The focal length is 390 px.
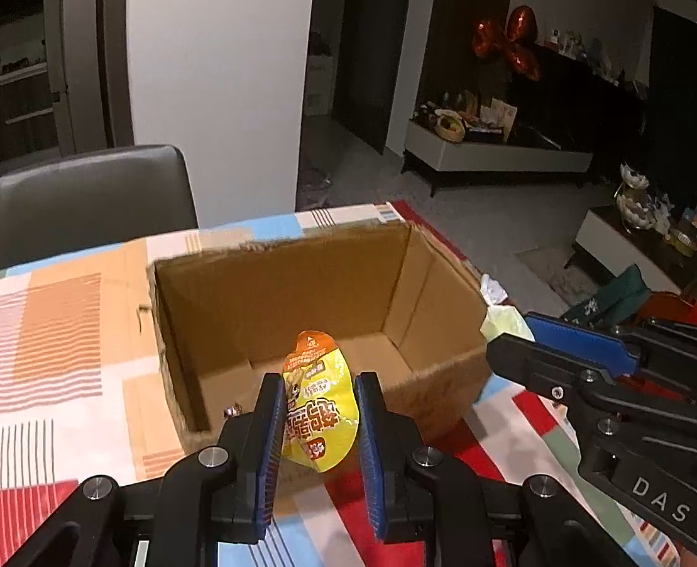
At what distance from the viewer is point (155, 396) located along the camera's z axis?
0.332 meters

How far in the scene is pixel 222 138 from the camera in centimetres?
120.3

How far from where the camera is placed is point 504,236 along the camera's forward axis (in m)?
2.149

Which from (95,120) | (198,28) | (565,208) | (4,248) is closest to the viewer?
(4,248)

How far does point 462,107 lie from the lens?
2.367m

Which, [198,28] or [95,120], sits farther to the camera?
[95,120]

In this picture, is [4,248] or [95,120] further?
[95,120]

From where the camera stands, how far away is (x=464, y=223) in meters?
2.174

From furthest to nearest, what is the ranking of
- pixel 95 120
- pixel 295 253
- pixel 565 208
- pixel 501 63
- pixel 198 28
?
pixel 565 208
pixel 501 63
pixel 95 120
pixel 198 28
pixel 295 253

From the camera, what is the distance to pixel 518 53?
80.10 inches

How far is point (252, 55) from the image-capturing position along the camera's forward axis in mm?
1059

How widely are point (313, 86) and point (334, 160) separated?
1064mm

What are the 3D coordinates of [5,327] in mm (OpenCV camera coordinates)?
(-430, 55, 343)

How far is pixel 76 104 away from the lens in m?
1.017

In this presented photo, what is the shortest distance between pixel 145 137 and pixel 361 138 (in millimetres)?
2237

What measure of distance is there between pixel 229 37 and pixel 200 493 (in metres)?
1.269

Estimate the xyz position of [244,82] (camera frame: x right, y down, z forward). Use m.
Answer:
(-0.330, -0.660, 1.109)

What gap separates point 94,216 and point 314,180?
1334mm

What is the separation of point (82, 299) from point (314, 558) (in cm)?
39.9

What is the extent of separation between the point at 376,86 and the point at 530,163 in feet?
4.293

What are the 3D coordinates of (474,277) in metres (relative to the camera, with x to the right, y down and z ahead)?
(0.099, -0.005, 0.294)

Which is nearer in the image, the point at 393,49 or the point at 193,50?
the point at 193,50

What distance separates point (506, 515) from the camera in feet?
0.212
